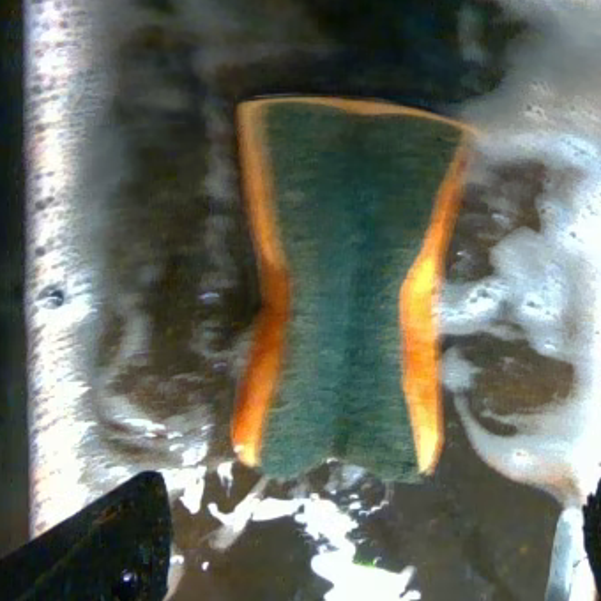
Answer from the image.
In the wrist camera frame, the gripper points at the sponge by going up.
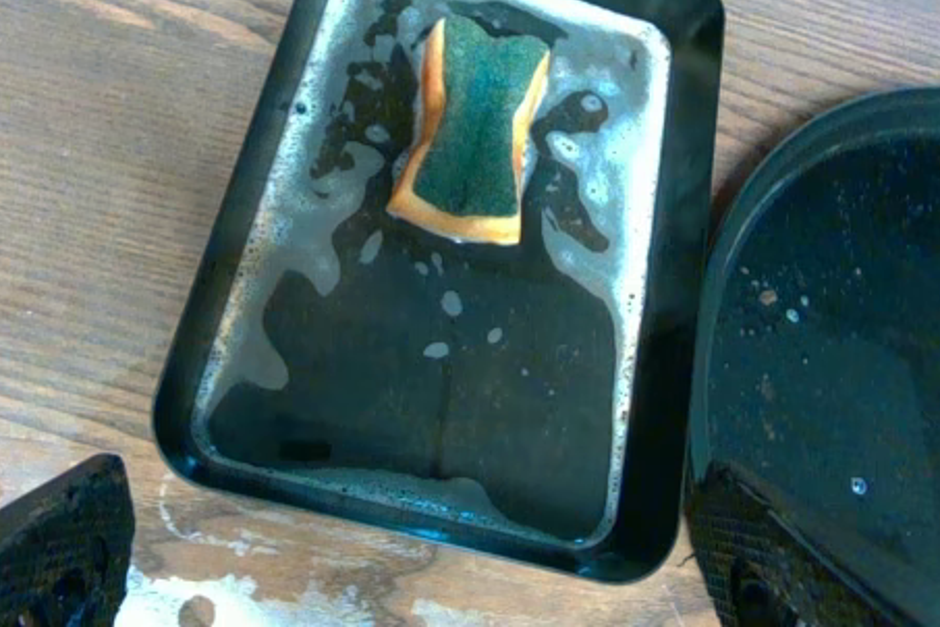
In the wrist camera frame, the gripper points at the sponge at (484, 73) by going up.
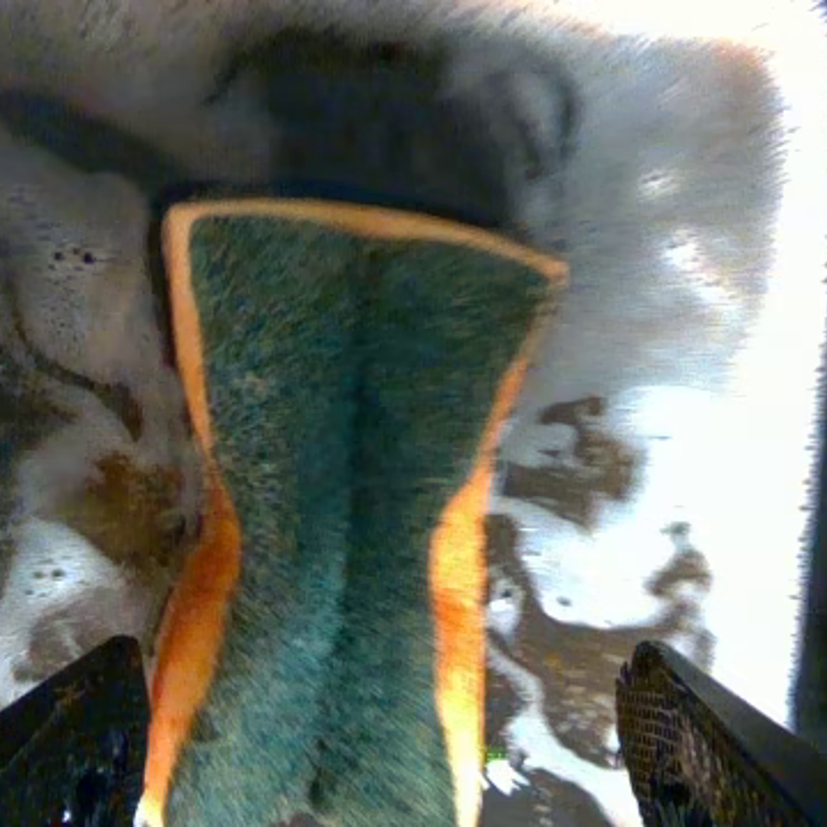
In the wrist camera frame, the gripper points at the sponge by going up.
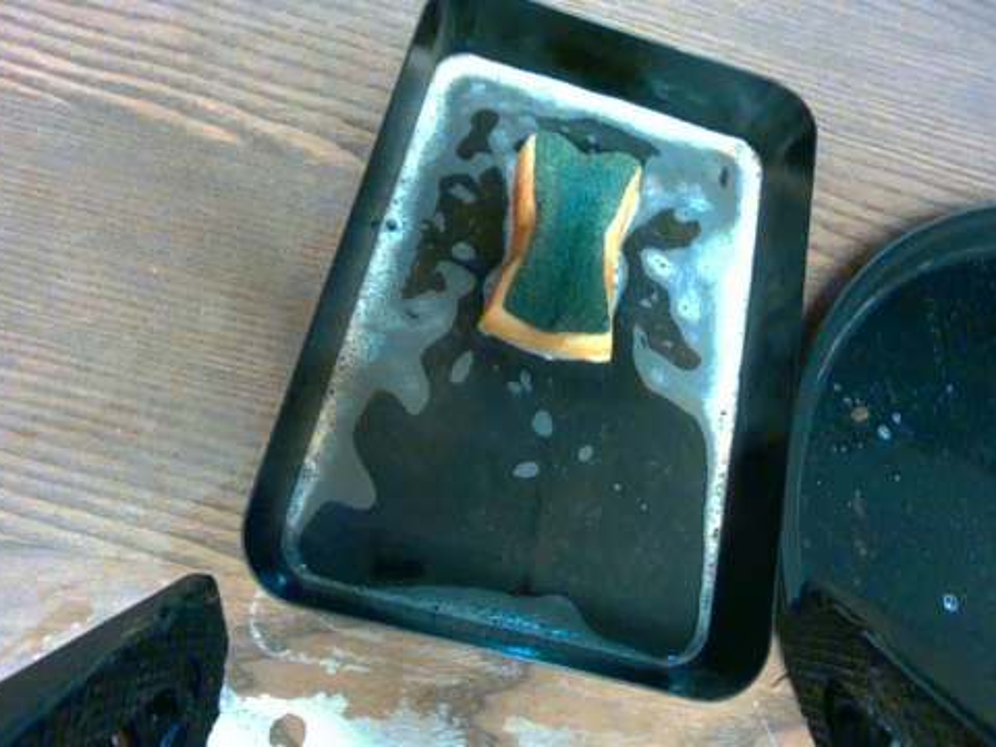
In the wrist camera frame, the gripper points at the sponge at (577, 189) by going up.
